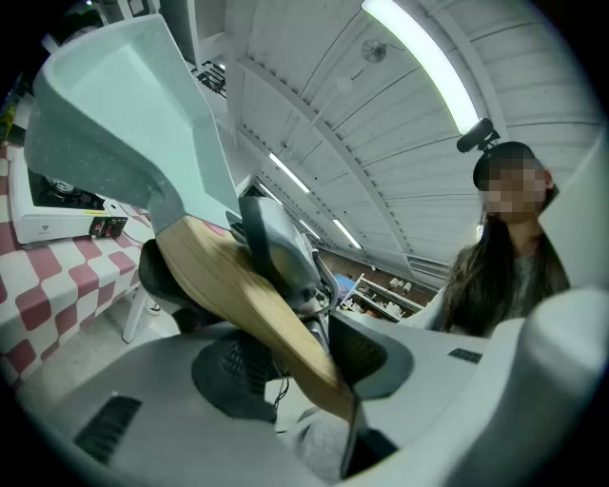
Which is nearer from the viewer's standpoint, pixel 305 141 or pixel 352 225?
pixel 305 141

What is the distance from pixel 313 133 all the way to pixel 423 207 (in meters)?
2.133

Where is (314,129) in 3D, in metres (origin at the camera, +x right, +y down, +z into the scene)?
(0.148, -1.646, 1.753)

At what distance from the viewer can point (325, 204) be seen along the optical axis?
12.816 ft

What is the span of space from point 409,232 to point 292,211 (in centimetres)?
346.7

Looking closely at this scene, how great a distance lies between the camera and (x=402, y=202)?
2.054 meters

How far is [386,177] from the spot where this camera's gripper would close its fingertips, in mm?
2418

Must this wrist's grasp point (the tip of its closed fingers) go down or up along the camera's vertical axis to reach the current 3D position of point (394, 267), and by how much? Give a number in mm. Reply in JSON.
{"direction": "down", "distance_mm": 596}

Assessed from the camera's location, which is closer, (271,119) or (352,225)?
(271,119)

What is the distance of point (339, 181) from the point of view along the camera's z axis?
270.4 centimetres

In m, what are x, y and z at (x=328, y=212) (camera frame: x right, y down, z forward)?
(0.707, -0.904, 4.055)

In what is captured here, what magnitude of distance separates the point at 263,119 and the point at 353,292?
464.7 cm

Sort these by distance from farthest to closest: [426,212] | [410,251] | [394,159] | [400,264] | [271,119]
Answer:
1. [400,264]
2. [410,251]
3. [271,119]
4. [426,212]
5. [394,159]

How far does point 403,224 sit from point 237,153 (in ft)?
15.626

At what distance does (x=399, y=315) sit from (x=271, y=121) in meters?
4.773

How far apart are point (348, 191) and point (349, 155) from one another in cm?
90.2

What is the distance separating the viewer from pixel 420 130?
1030 millimetres

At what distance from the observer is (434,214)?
1743 mm

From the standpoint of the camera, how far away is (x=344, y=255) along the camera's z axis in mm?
4429

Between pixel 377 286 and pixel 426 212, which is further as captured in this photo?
pixel 377 286

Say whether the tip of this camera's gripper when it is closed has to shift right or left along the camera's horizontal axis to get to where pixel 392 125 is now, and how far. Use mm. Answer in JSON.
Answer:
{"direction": "right", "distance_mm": 987}

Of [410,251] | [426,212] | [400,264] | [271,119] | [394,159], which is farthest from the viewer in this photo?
[400,264]

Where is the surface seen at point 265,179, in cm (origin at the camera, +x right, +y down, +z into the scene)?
(-134.0, -221.9, 460.1)

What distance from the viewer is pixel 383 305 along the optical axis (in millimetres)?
2961

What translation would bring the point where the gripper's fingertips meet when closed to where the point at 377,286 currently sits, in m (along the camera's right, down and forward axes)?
(1.765, 0.990, 3.092)

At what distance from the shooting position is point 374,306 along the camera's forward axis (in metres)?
3.028

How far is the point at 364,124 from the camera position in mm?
1407
